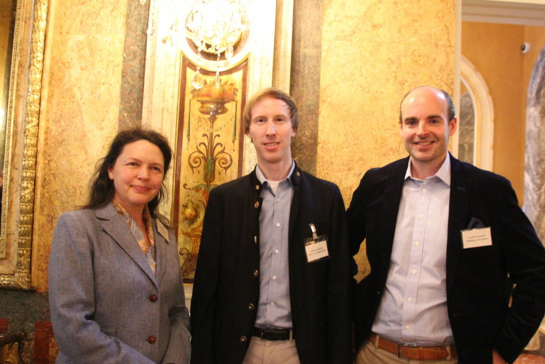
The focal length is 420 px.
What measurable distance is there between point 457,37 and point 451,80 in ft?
1.00

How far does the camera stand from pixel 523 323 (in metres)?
1.61

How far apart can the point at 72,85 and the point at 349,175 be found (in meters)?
1.75

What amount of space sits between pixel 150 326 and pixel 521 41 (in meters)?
6.37

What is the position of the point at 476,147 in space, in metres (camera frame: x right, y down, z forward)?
(3.01, -0.50, 6.05)

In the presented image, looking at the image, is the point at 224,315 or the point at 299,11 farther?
the point at 299,11

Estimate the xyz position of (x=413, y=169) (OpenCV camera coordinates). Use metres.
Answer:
(0.62, -0.06, 1.80)

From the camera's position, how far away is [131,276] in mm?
1549

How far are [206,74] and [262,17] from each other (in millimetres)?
471

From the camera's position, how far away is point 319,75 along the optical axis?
2.46 meters

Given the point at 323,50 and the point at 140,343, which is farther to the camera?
the point at 323,50

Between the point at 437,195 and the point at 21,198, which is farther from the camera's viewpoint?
the point at 21,198

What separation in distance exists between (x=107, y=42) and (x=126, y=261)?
156 cm

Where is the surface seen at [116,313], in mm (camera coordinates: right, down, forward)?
(-554, 467, 1527)

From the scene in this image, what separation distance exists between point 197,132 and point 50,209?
101 cm

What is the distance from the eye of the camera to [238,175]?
2450mm

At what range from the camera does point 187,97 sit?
2.48 metres

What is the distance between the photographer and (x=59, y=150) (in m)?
2.56

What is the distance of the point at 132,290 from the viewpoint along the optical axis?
1544mm

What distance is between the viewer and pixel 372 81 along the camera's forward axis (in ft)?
8.01

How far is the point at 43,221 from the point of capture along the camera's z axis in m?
2.57
